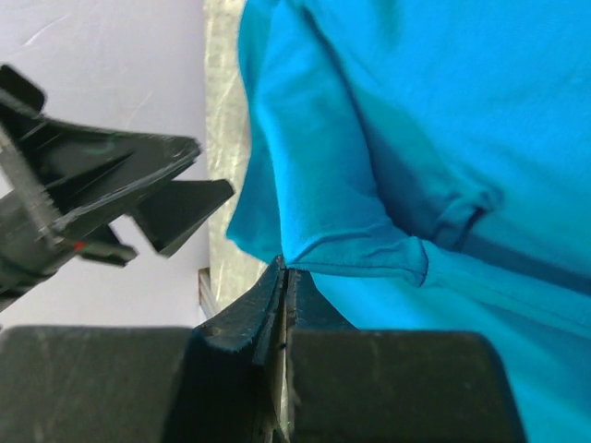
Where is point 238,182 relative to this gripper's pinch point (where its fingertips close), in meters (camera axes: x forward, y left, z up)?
(0.236, 0.063, 0.058)

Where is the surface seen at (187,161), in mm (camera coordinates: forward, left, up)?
(205, 65, 33)

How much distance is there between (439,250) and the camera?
13.6cm

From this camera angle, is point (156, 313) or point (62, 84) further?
point (156, 313)

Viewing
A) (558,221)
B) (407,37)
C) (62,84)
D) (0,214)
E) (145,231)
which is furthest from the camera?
(62,84)

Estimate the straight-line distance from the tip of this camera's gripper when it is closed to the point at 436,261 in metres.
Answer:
0.057

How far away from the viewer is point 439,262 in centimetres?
13.3

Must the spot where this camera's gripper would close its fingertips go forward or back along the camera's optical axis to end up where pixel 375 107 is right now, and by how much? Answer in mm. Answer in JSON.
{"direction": "forward", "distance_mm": 23}

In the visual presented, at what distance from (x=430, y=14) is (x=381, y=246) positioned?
9.4 cm

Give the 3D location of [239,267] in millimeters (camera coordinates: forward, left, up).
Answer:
(426, 74, -56)

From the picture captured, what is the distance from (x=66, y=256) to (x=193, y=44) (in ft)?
1.071

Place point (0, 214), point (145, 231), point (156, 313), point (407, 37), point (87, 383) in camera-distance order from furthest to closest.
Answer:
point (156, 313) → point (145, 231) → point (0, 214) → point (407, 37) → point (87, 383)

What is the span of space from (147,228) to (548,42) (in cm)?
26.6

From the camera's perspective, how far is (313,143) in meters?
0.173

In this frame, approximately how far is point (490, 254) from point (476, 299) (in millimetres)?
17

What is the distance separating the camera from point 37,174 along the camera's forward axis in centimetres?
19.4

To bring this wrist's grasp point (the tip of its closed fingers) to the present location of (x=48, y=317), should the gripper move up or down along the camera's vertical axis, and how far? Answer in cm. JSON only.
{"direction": "down", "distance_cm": 12.5}

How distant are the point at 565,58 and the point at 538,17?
1.6 cm

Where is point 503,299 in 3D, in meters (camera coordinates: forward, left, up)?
(0.121, -0.068, -0.027)

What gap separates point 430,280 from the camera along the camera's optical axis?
0.455 ft

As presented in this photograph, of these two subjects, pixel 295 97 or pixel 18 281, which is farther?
pixel 18 281

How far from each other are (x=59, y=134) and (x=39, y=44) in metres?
0.265

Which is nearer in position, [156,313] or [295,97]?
[295,97]

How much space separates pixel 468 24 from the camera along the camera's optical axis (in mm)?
130

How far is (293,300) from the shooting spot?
0.096 m

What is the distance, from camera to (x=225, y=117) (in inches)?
15.33

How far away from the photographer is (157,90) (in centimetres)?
45.9
